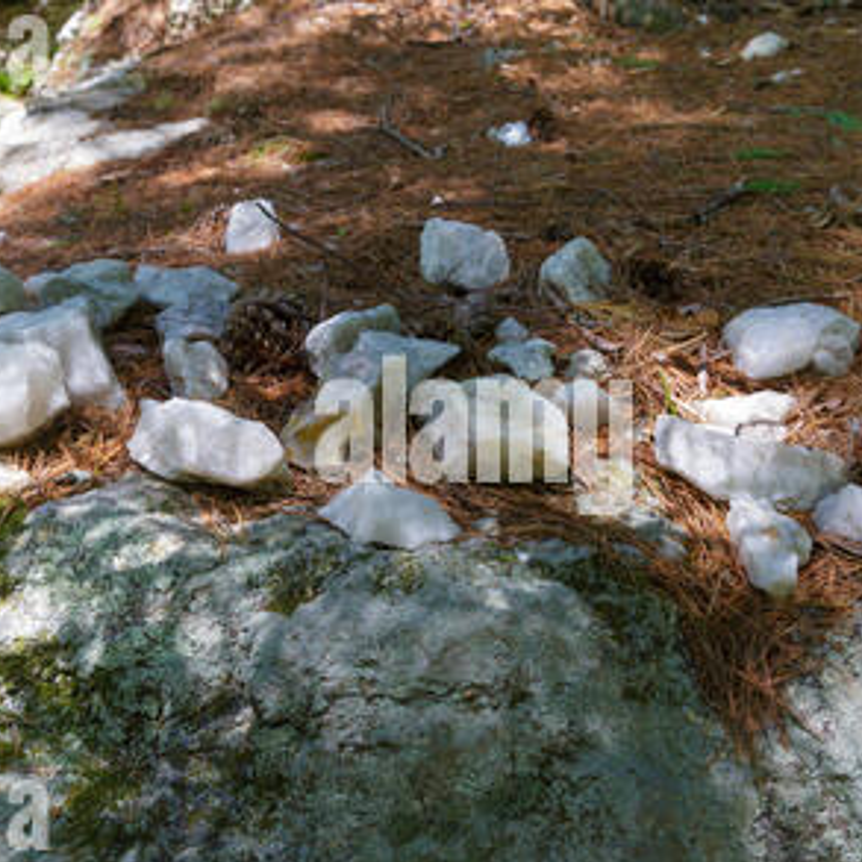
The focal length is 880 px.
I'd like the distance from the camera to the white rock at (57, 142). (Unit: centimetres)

140.1 cm

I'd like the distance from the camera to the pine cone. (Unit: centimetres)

71.4 cm

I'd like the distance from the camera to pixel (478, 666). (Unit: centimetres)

51.6 cm

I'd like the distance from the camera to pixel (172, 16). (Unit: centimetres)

184.1 cm

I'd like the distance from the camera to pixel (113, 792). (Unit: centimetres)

48.1 cm

